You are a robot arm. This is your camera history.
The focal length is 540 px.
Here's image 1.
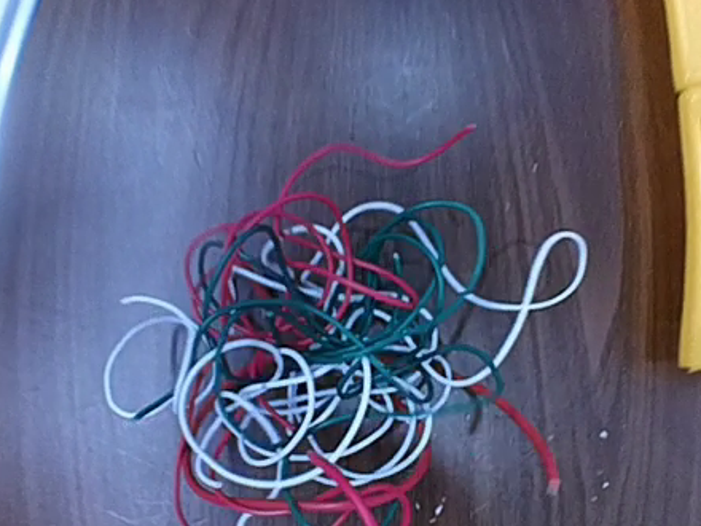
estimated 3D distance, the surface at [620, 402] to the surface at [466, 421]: 69 mm
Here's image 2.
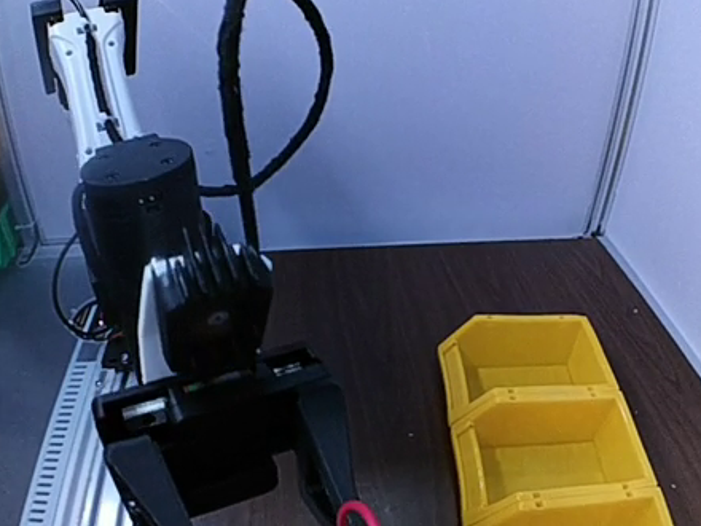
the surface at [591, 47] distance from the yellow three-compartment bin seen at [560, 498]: 675 mm
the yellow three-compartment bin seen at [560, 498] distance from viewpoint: 408 mm
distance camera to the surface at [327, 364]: 649 mm
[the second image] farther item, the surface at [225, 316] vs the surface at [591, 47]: the surface at [591, 47]
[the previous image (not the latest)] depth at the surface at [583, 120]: 224 mm
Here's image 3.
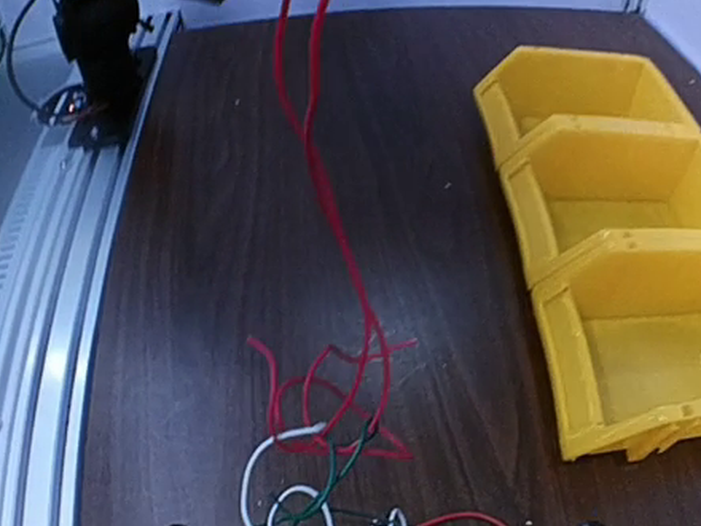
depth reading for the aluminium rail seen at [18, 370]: 349 mm
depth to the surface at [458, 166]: 470 mm
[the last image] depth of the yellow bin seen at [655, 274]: 319 mm
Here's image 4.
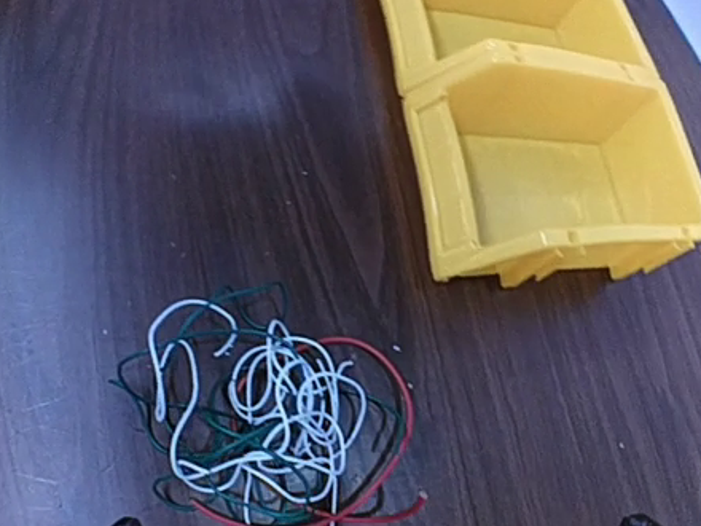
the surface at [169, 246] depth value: 288 mm
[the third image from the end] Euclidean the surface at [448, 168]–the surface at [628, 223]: 330 mm
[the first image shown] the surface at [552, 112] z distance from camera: 224 mm
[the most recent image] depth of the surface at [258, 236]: 301 mm
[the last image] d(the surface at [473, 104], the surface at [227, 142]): 153 mm
